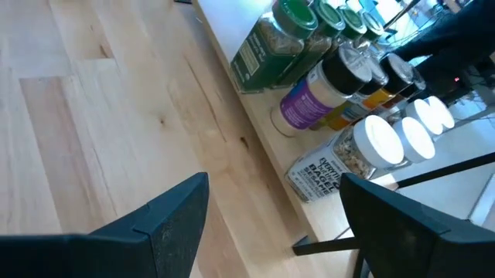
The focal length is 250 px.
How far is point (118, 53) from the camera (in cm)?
29.3
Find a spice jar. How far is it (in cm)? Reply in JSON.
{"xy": [363, 150], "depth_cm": 20.1}
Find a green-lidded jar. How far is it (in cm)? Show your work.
Position in the image: (272, 46)
Edge pixels: (252, 29), (290, 62)
Apparent size = sqrt((290 - 252)^2 + (62 - 29)^2) = 50 px
True size ≈ 5.2 cm
Distance from the camera = focal length * true size / apparent size = 250 * 5.2 / 50 = 26.0 cm
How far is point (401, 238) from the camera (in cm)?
6.9
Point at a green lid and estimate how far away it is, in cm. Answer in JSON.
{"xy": [295, 15], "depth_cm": 22.6}
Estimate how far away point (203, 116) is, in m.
0.315
